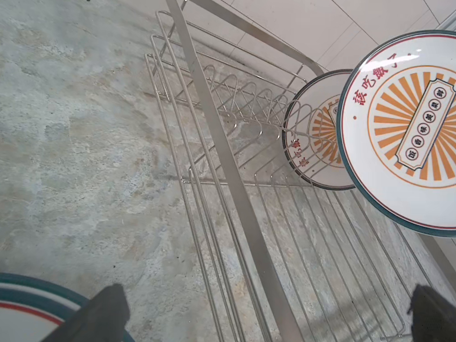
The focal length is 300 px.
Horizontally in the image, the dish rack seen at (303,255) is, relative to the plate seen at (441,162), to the left.
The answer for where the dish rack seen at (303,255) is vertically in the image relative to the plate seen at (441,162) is down.
